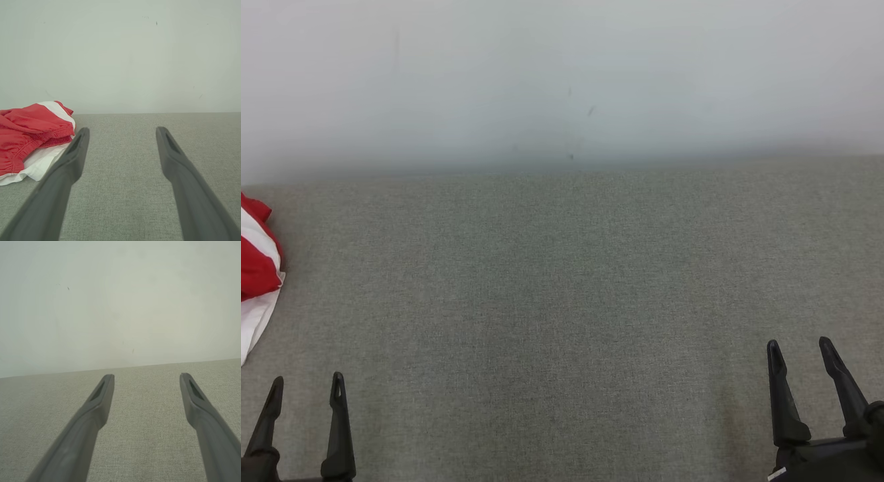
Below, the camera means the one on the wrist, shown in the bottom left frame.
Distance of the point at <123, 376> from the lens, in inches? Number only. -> 16.9
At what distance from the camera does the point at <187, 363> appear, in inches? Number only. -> 17.1
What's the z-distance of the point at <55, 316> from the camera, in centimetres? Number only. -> 66.7
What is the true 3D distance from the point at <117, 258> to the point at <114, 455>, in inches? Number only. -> 21.8
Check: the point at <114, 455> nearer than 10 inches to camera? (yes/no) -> yes
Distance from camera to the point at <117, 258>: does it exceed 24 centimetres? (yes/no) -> yes
